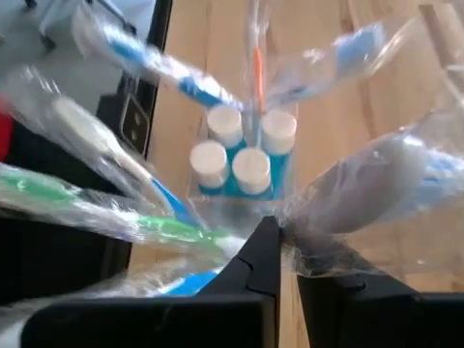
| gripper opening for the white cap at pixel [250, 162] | 2.1 cm |
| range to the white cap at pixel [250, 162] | 18.5 cm |
